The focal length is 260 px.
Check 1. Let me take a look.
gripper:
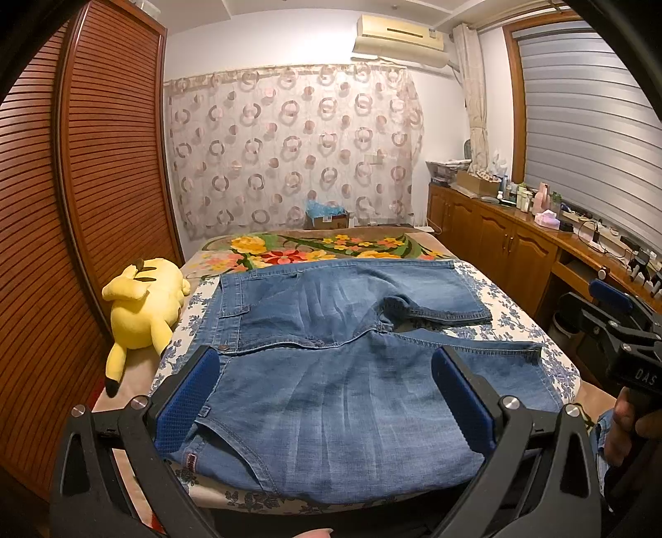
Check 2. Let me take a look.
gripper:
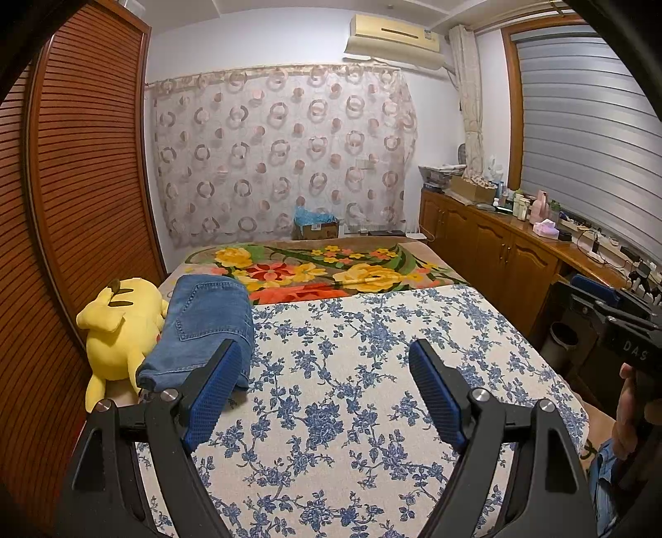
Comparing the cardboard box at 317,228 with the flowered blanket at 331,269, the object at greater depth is the cardboard box.
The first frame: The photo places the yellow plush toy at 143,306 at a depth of 0.55 metres.
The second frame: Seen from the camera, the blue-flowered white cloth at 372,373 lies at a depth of 0.34 metres.
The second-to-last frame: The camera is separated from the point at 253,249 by 1.32 metres.
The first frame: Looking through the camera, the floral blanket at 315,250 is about 1.32 metres away.
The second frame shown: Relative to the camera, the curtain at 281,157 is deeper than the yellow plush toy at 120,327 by 1.34 metres.
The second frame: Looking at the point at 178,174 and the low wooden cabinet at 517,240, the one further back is the point at 178,174.
